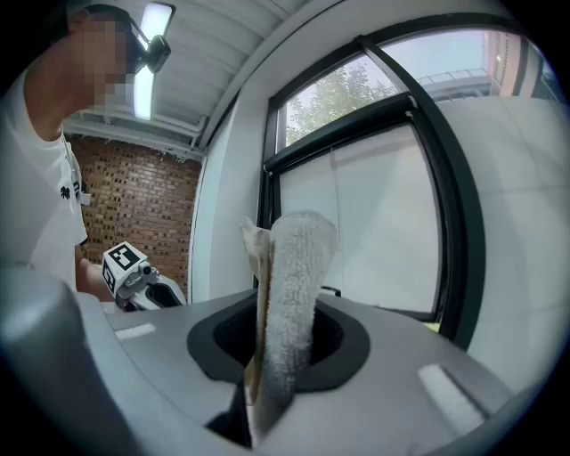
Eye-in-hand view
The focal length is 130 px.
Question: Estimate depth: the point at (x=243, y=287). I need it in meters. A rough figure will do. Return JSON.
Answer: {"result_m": 0.71}

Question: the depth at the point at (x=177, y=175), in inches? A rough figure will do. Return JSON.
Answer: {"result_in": 59}

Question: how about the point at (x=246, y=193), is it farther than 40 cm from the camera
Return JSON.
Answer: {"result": true}

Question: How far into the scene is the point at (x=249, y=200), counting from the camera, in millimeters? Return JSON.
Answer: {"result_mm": 818}

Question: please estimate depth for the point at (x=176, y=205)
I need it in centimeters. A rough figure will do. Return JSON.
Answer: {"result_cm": 150}

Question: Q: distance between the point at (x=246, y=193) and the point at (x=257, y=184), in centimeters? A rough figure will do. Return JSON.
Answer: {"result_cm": 11}

